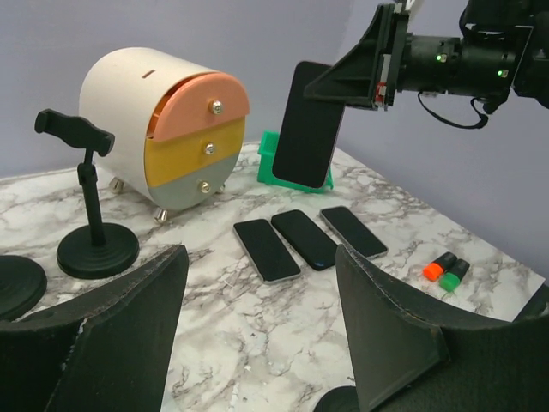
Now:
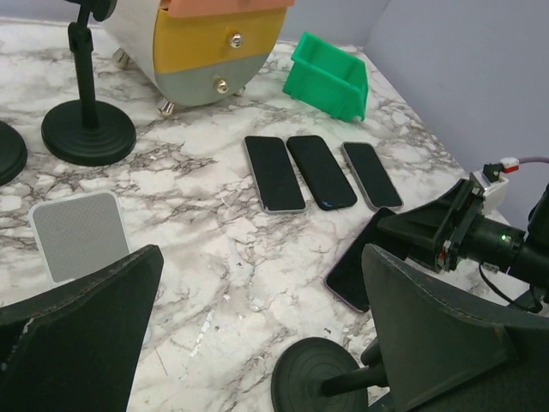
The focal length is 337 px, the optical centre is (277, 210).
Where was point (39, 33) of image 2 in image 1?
[46, 181]
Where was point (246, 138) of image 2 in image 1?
[235, 225]
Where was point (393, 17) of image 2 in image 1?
hidden
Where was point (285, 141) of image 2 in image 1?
[269, 220]
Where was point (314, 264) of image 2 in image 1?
[322, 320]
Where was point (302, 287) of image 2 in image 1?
[316, 343]
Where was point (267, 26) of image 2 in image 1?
[232, 132]
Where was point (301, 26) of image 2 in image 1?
[261, 127]
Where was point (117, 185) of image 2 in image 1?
hidden
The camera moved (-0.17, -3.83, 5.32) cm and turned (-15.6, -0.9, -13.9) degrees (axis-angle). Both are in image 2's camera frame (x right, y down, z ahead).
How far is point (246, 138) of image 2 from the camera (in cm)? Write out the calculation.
Same point in image 1: (235, 225)
Lens distortion: small
Without the rotation = (235, 225) rotated by (15.6, 0.9, 13.9) degrees = (248, 123)
Disparity in y = 123 - 138 = -15 px
Pixels from centre = 123 - 210 = -87 px
Depth = (focal length * move down - pixels from centre * move ahead) / disparity = (337 * (-3.83) - (-87) * 5.32) / (-15) = (-1290.71 - (-462.84)) / (-15) = -827.87 / (-15) = 55.2 cm
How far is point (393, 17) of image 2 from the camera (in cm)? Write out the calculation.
Same point in image 1: hidden, so can't triangulate
Estimated depth ≈ 85.7 cm
